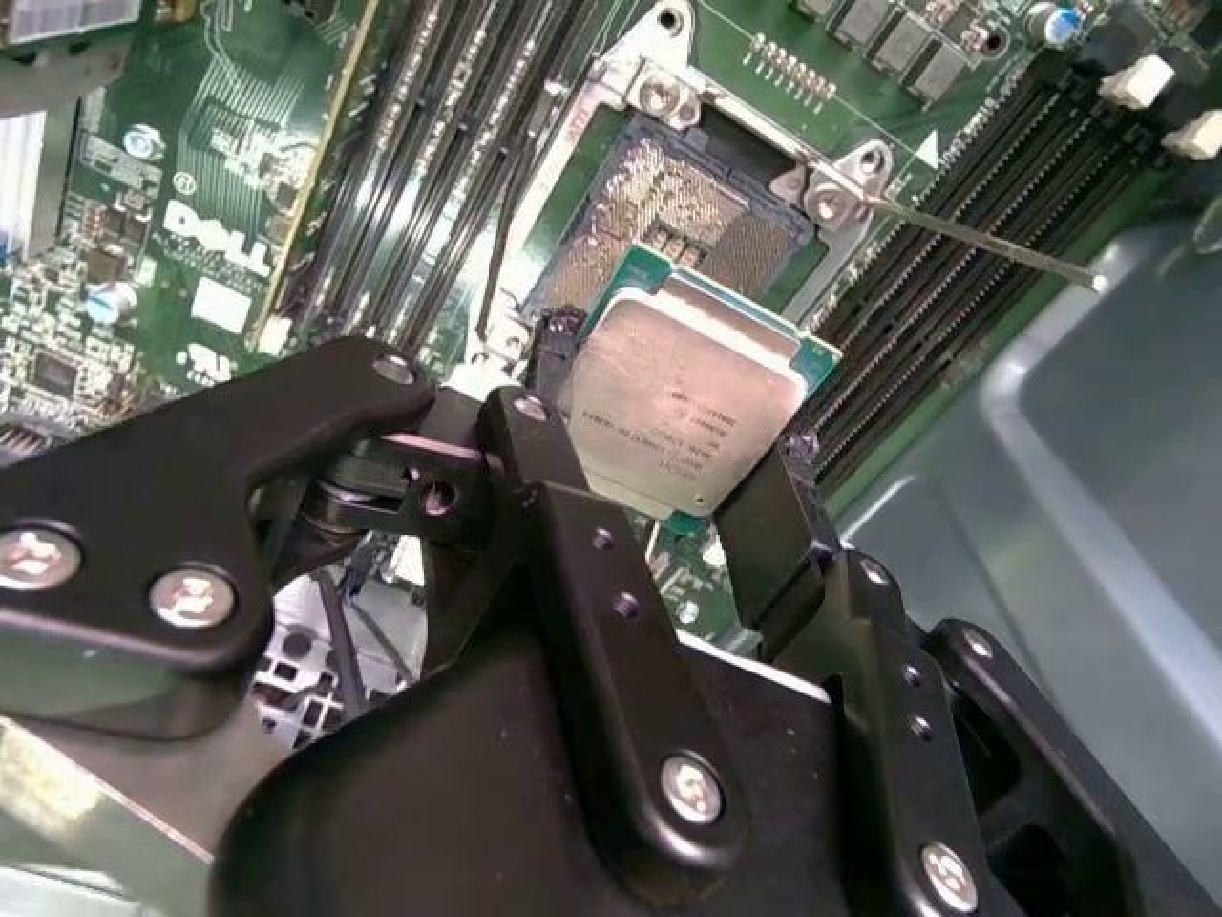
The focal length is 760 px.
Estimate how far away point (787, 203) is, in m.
0.178
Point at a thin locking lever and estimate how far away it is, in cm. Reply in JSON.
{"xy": [993, 241], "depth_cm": 13.4}
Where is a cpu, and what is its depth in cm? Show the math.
Position in the image: (692, 394)
Opposite edges: (580, 344), (768, 446)
Span in the image = sqrt((768 - 580)^2 + (446 - 344)^2) = 214 px
True span ≈ 4.4 cm
Depth = focal length * true span / span in the image = 760 * 4.4 / 214 = 15.6 cm
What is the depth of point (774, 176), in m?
0.175
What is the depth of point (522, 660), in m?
0.076
